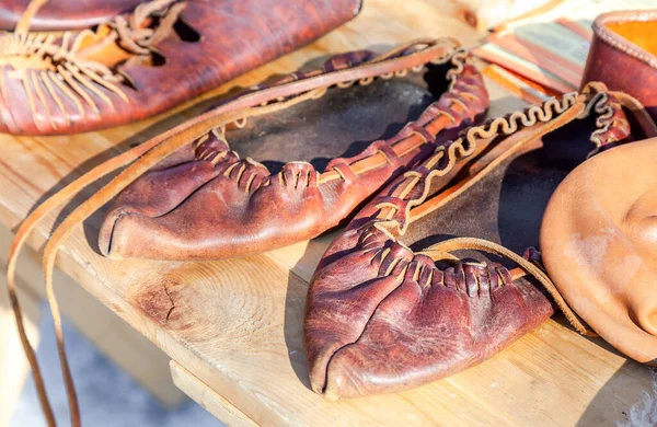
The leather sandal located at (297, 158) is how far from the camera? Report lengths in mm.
around 638 millimetres
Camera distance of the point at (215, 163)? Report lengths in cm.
around 59.6 centimetres
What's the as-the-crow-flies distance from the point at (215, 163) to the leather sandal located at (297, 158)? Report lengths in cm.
around 5.9 centimetres
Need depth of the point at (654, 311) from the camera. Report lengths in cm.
around 51.4 centimetres
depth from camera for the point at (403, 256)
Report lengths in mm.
around 539 millimetres
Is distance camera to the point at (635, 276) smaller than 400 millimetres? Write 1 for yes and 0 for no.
0
